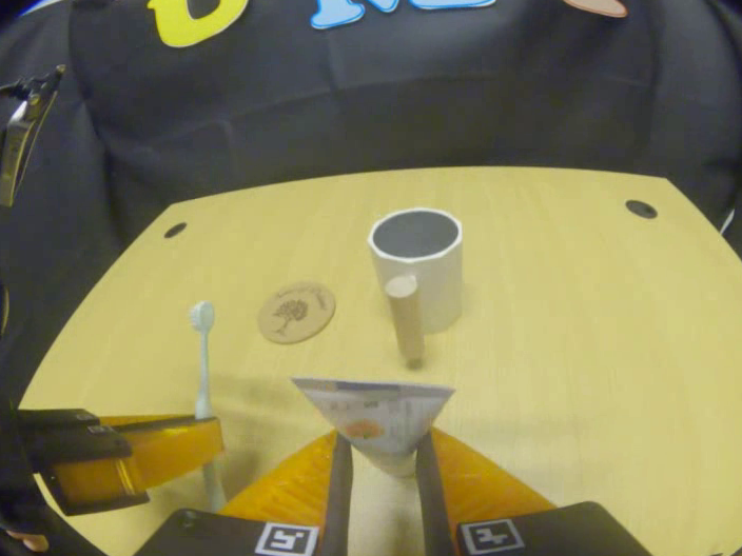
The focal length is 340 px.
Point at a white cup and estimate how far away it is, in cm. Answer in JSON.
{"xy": [415, 240], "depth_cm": 31.8}
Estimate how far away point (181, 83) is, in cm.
52.7
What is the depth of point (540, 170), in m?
0.554
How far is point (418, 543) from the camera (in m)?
0.177
